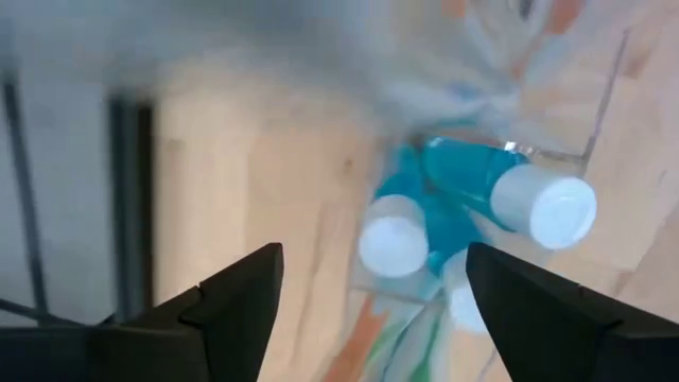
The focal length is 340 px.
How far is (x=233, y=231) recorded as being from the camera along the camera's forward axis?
22.7 cm

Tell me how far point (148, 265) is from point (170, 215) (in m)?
0.047

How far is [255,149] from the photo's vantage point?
0.204 meters

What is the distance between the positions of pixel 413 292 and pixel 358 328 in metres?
0.049

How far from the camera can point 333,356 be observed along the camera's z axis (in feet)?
0.829

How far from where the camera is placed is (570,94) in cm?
16.9

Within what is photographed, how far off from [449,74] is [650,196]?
126 millimetres

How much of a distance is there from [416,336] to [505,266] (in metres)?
0.171

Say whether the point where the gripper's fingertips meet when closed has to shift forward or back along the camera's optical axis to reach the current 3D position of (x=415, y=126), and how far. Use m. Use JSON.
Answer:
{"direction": "forward", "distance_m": 0.076}

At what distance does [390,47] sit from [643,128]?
0.434 ft

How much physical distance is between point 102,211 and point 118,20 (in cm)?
12.1

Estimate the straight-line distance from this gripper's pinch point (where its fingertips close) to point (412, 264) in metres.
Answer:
0.035

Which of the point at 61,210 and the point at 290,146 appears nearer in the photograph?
the point at 290,146

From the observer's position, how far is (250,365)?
0.266ft

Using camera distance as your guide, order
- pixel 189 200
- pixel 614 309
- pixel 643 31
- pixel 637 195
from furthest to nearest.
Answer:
pixel 189 200, pixel 637 195, pixel 643 31, pixel 614 309

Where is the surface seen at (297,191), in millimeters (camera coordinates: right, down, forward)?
(-27, -2, 210)

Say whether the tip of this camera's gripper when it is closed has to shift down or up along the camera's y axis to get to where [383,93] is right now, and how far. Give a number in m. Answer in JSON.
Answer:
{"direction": "up", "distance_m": 0.072}

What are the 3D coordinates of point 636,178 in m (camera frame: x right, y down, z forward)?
(0.154, -0.008, 0.178)

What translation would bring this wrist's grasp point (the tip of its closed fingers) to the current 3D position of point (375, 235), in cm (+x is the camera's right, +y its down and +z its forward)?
(0.3, -0.3, 3.0)

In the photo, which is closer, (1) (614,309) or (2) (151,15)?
(1) (614,309)

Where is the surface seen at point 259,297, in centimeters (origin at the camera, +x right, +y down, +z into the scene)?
(-2.0, 2.5, 8.4)

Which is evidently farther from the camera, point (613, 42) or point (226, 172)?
point (226, 172)

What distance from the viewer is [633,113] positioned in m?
0.168

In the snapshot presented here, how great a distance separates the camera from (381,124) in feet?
0.616

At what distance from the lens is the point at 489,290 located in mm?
93

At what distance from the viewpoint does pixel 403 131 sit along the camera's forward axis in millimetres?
187

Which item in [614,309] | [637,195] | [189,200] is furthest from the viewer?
[189,200]
